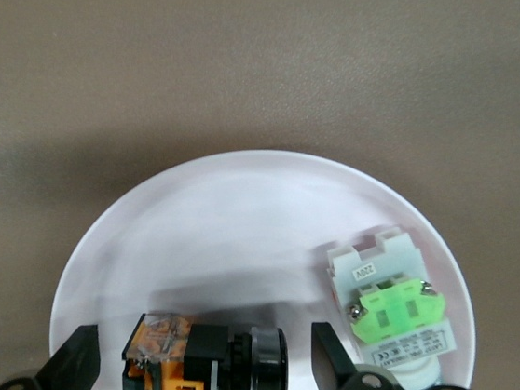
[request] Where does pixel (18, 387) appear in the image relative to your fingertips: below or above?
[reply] below
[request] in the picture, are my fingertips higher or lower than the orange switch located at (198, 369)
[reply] higher
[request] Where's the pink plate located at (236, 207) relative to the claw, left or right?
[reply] right
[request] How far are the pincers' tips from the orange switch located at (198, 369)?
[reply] roughly 0.024 metres
